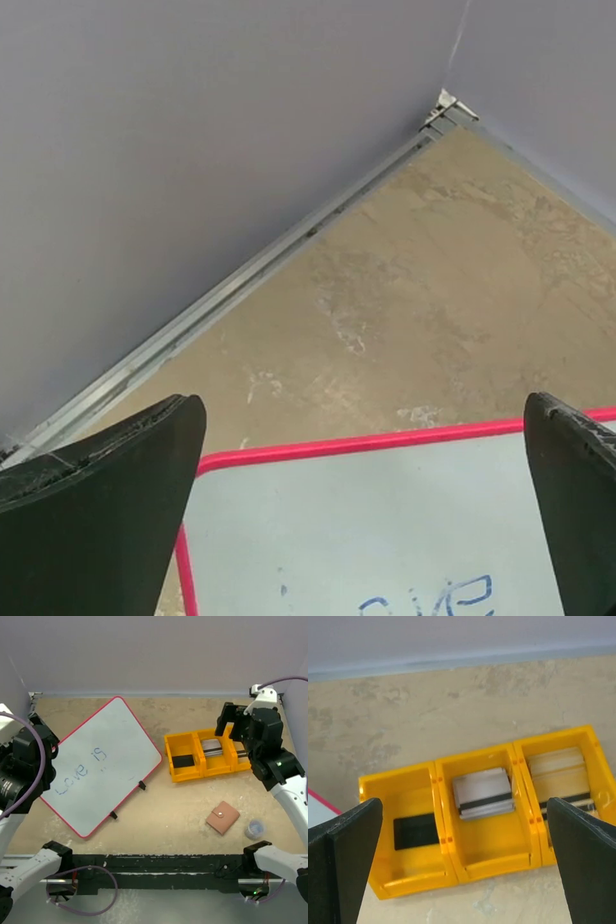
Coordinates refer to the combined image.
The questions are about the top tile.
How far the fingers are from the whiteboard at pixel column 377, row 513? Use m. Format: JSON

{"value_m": 0.271}

